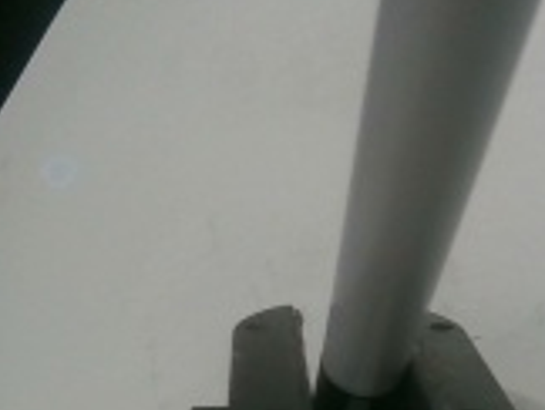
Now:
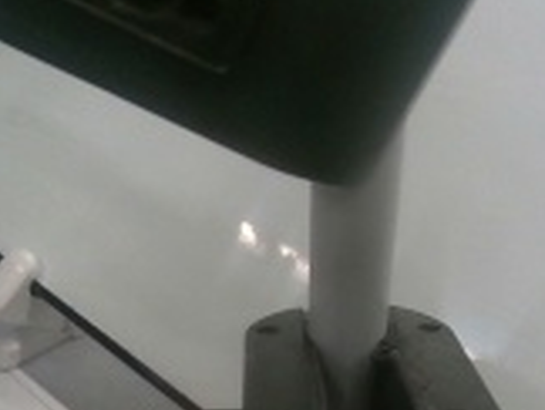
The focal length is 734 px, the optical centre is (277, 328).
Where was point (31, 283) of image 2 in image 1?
out of view
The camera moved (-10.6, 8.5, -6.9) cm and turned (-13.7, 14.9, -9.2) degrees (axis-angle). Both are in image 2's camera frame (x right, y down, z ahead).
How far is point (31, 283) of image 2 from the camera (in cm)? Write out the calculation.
In image 1: out of view, so can't triangulate
Depth ≈ 22.3 cm
